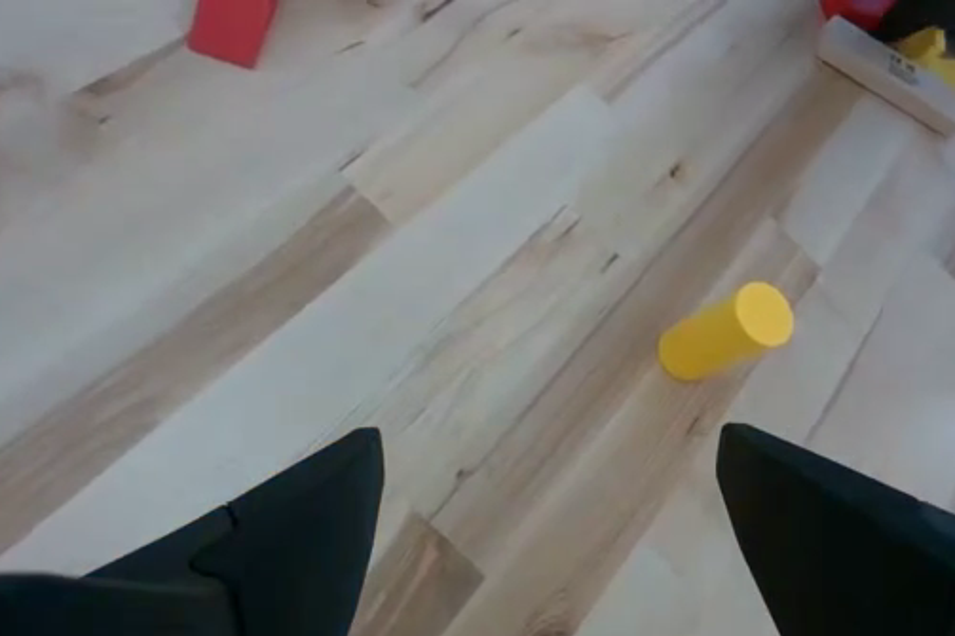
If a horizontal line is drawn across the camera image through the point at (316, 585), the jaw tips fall above it.
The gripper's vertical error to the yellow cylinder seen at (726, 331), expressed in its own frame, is 27 millimetres down.
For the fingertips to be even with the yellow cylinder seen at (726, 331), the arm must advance 152 millimetres.
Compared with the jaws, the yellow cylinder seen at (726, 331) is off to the right.
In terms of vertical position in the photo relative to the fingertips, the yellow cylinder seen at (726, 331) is further up.
